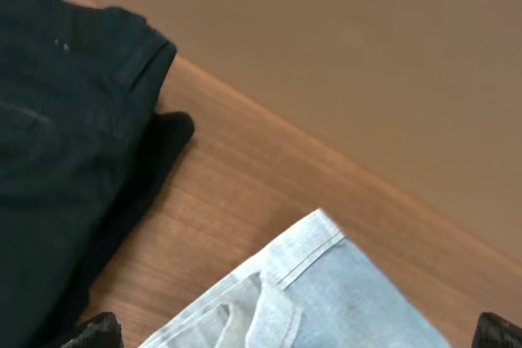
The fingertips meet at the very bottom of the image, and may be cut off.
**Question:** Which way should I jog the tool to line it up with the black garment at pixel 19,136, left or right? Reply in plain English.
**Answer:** From the hand's current position, the black garment at pixel 19,136 is to the left.

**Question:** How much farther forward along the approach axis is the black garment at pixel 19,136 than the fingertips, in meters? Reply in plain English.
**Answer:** In the pointing direction, the distance still to close between the jaws and the black garment at pixel 19,136 is 0.119m.

